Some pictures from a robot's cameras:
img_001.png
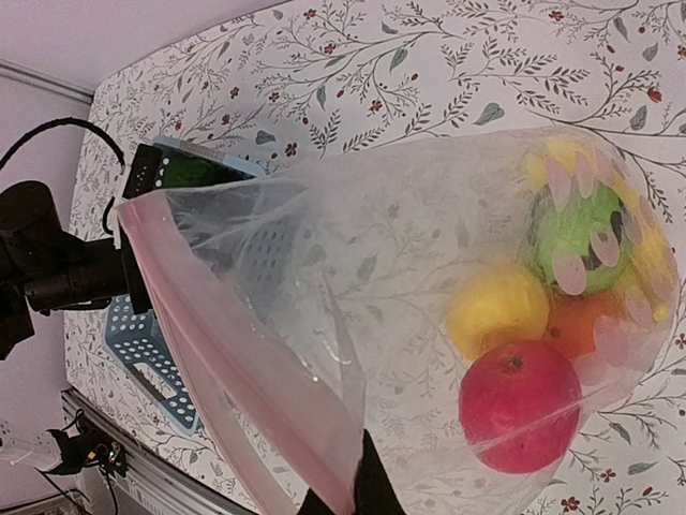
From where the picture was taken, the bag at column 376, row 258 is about 13.1 in away.
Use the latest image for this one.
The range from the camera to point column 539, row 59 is 11.2 in.
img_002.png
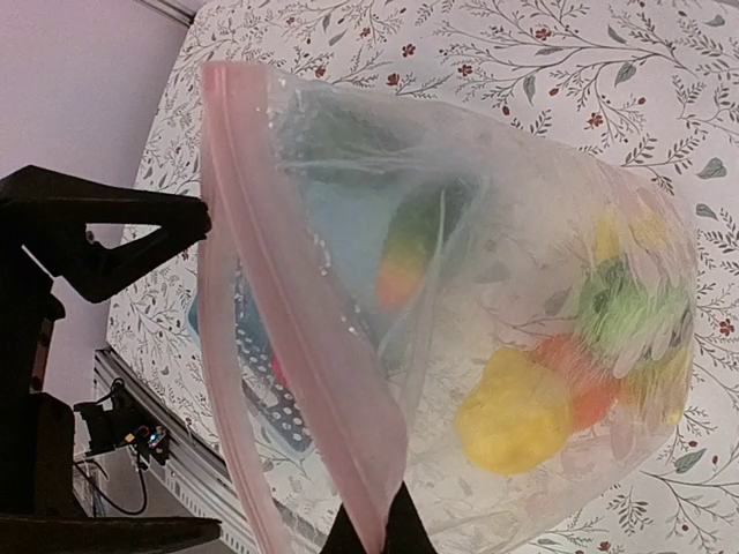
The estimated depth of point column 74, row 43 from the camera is 18.8 in.
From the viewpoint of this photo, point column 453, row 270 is 11.5 in away.
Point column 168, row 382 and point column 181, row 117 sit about 17.2 in from each other.
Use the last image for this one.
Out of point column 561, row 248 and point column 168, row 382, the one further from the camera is point column 168, row 382.
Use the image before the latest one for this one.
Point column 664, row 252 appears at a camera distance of 8.4 in.
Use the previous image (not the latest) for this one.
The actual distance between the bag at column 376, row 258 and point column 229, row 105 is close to 11.7 in.
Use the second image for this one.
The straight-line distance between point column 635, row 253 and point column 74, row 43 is 33.6 in.
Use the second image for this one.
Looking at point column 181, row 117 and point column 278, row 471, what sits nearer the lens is point column 278, row 471.
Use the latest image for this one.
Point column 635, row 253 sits 9.2 in from the camera.
